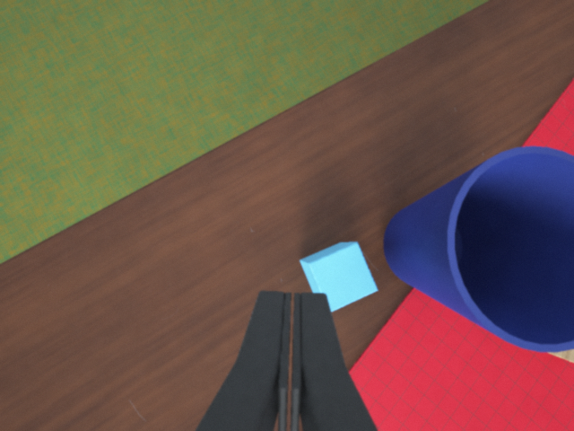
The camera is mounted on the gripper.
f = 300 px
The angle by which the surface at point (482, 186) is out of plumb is 8 deg.
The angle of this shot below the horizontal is 82 deg.
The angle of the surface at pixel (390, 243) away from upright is 8 deg.
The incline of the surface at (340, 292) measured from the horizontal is 0 deg.
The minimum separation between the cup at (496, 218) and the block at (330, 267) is 1.9 cm.
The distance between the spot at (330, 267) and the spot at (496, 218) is 10.2 cm.
